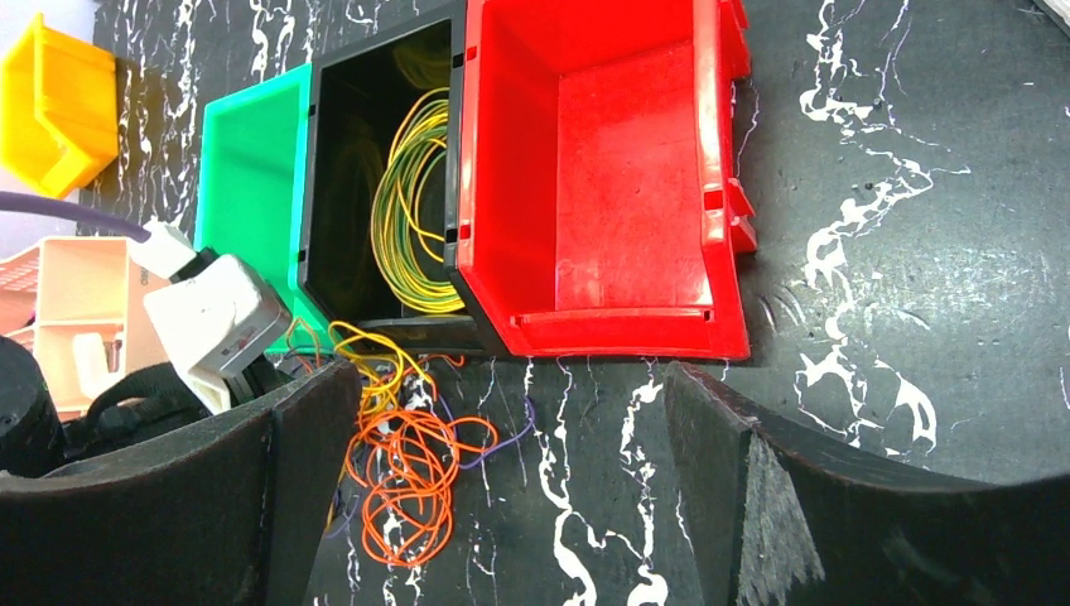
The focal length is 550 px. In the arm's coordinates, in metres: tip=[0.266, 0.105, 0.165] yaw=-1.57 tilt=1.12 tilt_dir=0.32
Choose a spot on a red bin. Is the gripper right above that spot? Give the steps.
Red bin: at (592, 153)
Going straight down, the gripper lands at: (682, 381)
Offset right in the image ~ -0.041 m
Offset up in the image ~ 0.128 m
Image right, in the arm's axes = (cos(yaw), sin(yaw)) = (cos(-1.57), sin(-1.57)) = (0.001, -1.000)
Image up, in the arm's axes = (-sin(yaw), cos(yaw)) = (1.000, 0.001)
Move = offset right * image right + offset up * image up = -0.041 * (0.001, -1.000) + 0.128 * (1.000, 0.001) = (0.128, 0.041) m
Target = tip + move = (0.266, 0.105) + (0.128, 0.041) = (0.394, 0.146) m
Length of the move = sqrt(0.128**2 + 0.041**2) = 0.134 m
Lined up (within 0.02 m)? 0.134 >= 0.02, so no
